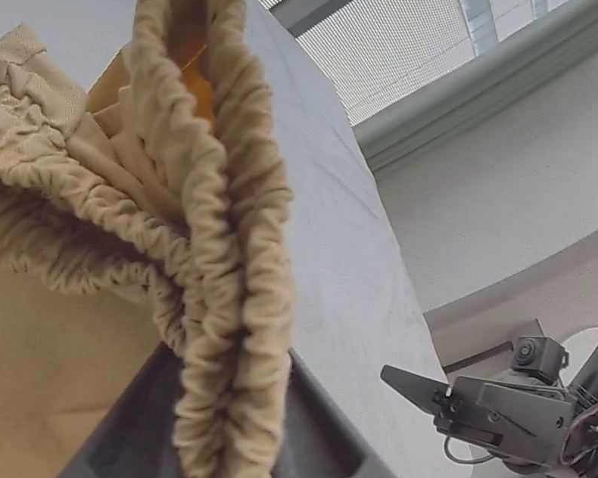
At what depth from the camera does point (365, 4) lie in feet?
4.275

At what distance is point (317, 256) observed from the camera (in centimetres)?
59.8

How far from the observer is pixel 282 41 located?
1.085 metres

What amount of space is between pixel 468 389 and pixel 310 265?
289 mm

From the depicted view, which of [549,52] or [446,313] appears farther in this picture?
[446,313]

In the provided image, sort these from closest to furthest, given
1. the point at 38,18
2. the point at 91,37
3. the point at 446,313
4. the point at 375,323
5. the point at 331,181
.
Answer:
the point at 38,18
the point at 91,37
the point at 375,323
the point at 331,181
the point at 446,313

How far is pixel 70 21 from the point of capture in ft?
0.927

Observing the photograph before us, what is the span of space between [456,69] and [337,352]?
1.633 m

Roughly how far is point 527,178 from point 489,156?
226 millimetres

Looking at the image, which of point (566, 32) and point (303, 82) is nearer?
point (303, 82)

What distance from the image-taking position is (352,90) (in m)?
1.683

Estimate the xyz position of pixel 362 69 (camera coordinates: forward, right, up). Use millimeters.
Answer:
(1594, 296, 708)

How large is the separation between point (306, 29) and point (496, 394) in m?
1.383

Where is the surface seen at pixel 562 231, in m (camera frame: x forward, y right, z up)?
(1.791, 1.266, -0.024)

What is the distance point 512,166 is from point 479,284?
0.609m

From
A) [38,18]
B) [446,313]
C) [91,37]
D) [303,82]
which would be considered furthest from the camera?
[446,313]

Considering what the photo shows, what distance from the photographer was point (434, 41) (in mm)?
1550

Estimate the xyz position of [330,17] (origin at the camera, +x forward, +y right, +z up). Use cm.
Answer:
(131.5, 14.4, 80.6)

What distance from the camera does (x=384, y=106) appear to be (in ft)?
5.996

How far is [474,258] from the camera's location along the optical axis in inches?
77.08

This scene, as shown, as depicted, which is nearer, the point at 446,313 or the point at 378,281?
the point at 378,281

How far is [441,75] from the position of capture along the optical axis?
171.8cm

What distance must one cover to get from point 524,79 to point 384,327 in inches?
66.55
